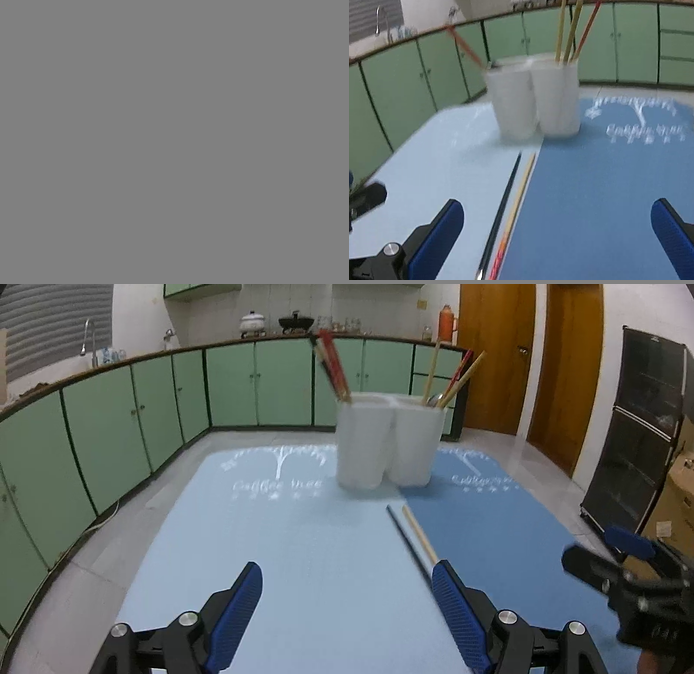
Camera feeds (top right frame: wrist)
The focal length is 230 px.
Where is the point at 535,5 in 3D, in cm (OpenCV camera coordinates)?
(11.3, -151.7, 228.5)

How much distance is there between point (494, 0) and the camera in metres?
2.482

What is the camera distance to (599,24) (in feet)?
5.454

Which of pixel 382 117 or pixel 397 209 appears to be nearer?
pixel 397 209

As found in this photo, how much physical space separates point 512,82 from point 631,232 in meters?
0.264

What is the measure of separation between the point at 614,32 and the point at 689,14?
2.182 ft

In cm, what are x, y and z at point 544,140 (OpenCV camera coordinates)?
(3.8, 0.1, 37.5)

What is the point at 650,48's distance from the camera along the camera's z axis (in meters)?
1.561

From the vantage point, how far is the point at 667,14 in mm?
1334

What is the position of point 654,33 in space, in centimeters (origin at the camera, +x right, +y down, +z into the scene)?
(103.3, -86.3, 147.4)

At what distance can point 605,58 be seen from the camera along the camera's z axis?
1.799 m

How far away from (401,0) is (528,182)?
243.3cm

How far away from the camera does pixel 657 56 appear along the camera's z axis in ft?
5.116

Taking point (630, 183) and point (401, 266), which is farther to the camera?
point (630, 183)

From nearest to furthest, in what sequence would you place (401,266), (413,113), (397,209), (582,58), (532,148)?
(401,266)
(397,209)
(532,148)
(413,113)
(582,58)

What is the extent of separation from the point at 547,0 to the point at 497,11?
0.800 m

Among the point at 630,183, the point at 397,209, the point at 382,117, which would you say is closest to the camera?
the point at 630,183

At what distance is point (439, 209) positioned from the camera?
0.283 metres

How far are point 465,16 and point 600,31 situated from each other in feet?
5.892

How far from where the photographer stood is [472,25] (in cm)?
204.4

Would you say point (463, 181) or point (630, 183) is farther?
point (463, 181)

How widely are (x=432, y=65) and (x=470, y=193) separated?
1673 millimetres

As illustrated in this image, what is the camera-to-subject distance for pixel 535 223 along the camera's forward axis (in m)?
0.236
